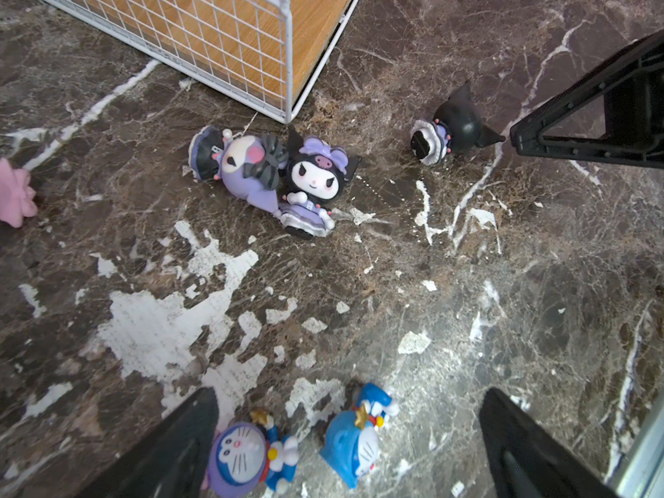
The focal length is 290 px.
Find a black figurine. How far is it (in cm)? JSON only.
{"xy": [457, 131], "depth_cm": 20.8}
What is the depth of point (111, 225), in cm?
17.4
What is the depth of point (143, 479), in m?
0.060
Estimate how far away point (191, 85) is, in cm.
20.6
